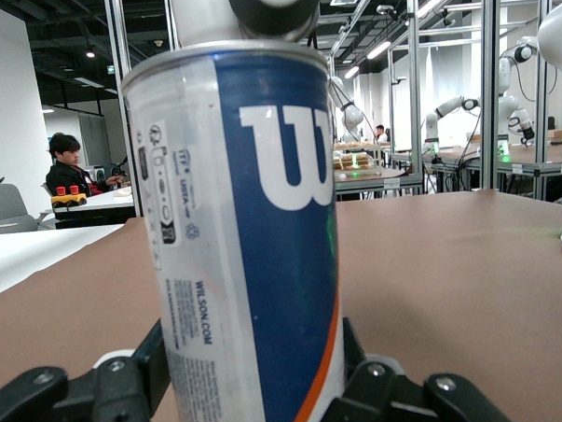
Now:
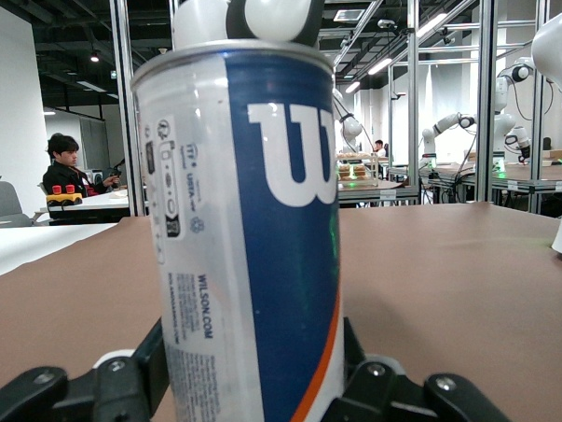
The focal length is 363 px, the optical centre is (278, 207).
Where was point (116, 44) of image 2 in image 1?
[113, 41]
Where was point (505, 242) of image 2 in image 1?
[513, 233]
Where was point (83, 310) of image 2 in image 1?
[97, 320]
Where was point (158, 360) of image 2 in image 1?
on the gripper
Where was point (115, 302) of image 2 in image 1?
[127, 311]
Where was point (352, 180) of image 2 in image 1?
[355, 170]
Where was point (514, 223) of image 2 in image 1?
[521, 212]
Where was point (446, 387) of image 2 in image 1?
on the gripper
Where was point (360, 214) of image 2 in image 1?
[363, 206]
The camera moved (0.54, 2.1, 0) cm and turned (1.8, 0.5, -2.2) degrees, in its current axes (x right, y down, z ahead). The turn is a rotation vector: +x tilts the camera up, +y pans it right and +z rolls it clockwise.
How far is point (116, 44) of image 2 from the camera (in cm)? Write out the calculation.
Match in image 1: (113, 41)
Lens distortion: small
Corrected for the turn = (113, 41) rotated by (-1.8, -0.5, 2.2) degrees = (118, 48)
Parallax in y = 48 − 44 = 4 px, too small to triangulate
Estimated depth ≈ 110.5 cm
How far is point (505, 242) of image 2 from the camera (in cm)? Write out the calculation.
Match in image 1: (513, 233)
Lens distortion: small
Corrected for the turn = (513, 233) rotated by (-1.8, -0.5, 2.2) degrees = (508, 253)
Parallax in y = 253 − 242 = 11 px
Pixels from centre = 253 − 207 = 46 px
Depth = (focal length × move down − pixels from centre × move ahead) ÷ parallax = (363 × 2.1 − 46 × 0) ÷ 11 = (762.3 − 0) ÷ 11 = 762.3 ÷ 11 = 69.3 cm
